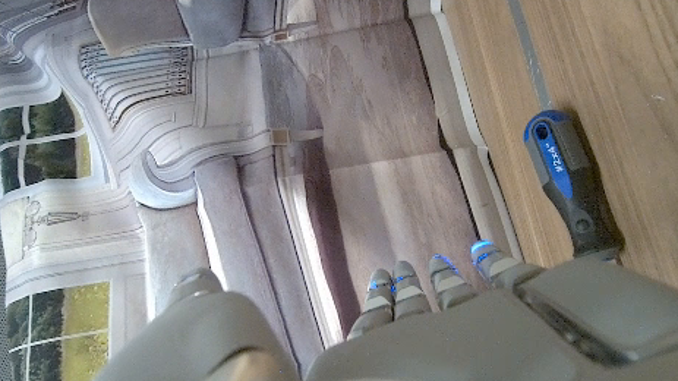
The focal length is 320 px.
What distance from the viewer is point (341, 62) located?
51.9 cm

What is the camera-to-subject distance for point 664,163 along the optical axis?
17.2cm

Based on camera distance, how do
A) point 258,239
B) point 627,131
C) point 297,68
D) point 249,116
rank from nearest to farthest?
point 627,131 < point 258,239 < point 249,116 < point 297,68

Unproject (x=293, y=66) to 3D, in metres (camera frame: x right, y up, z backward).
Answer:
(-0.068, 0.170, -0.528)

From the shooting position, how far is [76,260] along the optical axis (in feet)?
1.854

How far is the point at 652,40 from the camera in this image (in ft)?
0.562

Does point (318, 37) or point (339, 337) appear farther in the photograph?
point (318, 37)

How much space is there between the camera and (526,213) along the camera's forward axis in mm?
358

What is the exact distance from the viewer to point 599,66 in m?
0.212

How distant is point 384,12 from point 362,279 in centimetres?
39.8

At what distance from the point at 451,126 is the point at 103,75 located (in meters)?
0.538

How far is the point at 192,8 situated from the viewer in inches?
23.01

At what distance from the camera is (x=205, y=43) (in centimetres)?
56.3

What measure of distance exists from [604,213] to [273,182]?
341 millimetres

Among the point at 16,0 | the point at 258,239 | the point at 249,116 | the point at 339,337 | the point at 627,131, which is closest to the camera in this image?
the point at 627,131

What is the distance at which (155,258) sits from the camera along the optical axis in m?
0.541

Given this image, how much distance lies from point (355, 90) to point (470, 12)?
6.73 inches

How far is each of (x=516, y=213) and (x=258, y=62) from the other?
1.393 ft

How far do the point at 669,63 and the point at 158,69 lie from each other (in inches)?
23.36

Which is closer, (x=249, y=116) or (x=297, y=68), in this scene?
(x=249, y=116)

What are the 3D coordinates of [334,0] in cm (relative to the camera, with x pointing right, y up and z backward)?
(-0.5, 27.3, -55.8)

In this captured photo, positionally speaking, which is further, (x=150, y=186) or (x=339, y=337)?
(x=150, y=186)

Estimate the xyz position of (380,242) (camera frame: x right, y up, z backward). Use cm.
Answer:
(5.1, -5.9, -38.7)
